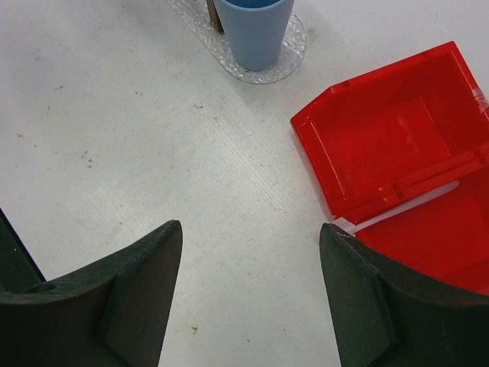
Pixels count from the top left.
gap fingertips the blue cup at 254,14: 22.4 cm
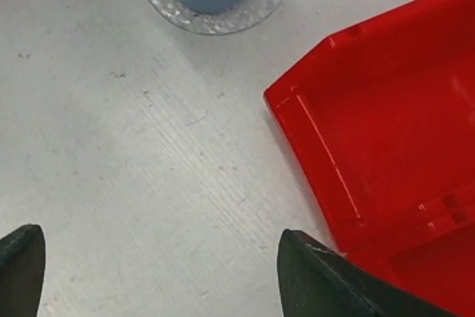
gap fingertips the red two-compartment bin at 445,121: 30.9 cm
